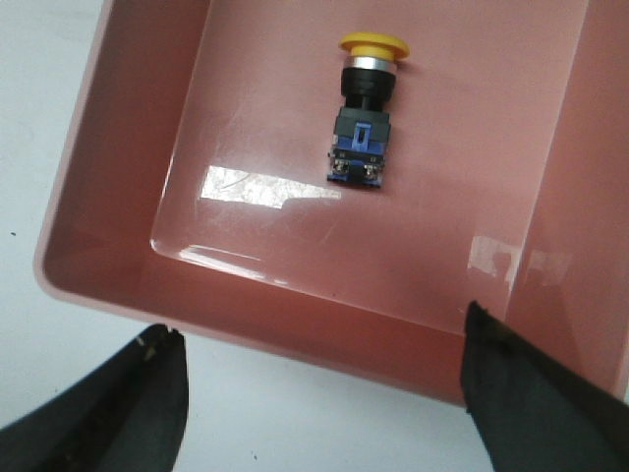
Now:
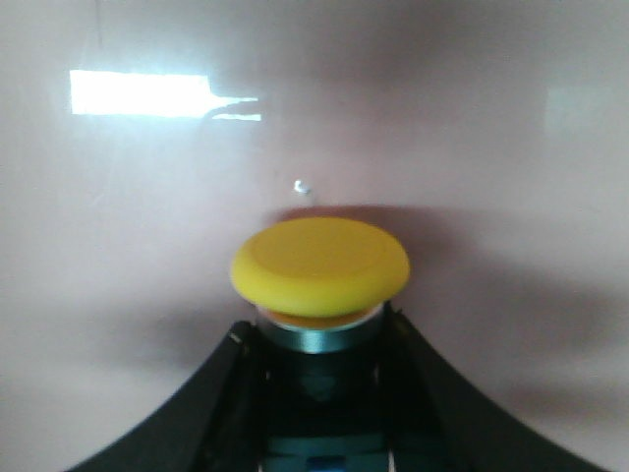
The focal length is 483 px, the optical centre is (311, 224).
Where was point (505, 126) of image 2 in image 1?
[479, 45]
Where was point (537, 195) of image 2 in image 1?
[489, 80]
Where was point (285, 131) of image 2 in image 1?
[385, 23]
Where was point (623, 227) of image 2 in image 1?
[526, 105]
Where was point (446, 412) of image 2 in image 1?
on the gripper
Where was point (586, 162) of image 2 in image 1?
[512, 70]
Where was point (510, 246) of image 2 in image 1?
[473, 101]
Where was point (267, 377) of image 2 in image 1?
on the gripper
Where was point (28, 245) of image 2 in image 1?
[259, 44]
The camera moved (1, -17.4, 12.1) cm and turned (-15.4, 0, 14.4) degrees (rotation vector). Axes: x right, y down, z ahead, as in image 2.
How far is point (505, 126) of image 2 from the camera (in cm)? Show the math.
In image 1: (479, 45)
Lens distortion: small
With the camera's turn undone = (479, 45) rotated by (15.4, 0, -14.4) degrees = (431, -168)
Shift in y = -168 - 126 = -294 px
Pixels from centre = -168 - 224 = -392 px
Depth = (focal length · move down - pixels from centre · move ahead) / shift = (483 · (-17.4) - (-392) · 12.1) / (-294) = (-8404.2 - (-4743.2)) / (-294) = -3661 / (-294) = 12.5 cm
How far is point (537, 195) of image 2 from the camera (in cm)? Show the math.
In image 1: (489, 80)
Lens distortion: small
With the camera's turn undone = (489, 80) rotated by (15.4, 0, -14.4) degrees = (449, -125)
Shift in y = -125 - 195 = -320 px
Pixels from centre = -125 - 224 = -349 px
Depth = (focal length · move down - pixels from centre · move ahead) / shift = (483 · (-17.4) - (-349) · 12.1) / (-320) = (-8404.2 - (-4222.9)) / (-320) = -4181.3 / (-320) = 13.1 cm
